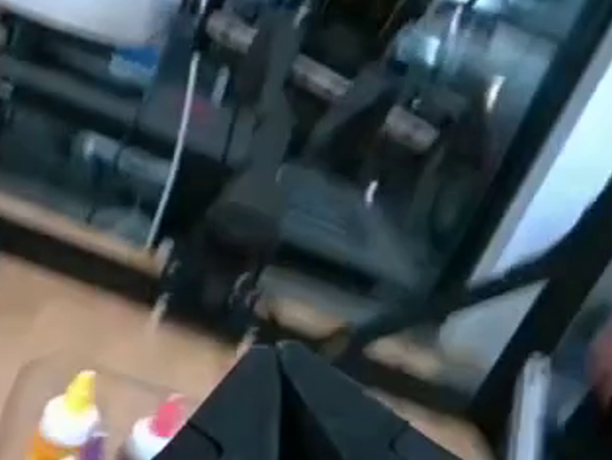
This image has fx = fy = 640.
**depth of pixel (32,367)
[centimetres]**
Somewhere near 52.3 centimetres.

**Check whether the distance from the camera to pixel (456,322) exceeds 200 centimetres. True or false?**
False

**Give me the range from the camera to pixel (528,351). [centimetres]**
Looks like 75.4 centimetres.

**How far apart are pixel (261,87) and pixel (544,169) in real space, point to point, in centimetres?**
Roughly 152.0 centimetres.

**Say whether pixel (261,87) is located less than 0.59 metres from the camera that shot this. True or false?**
True

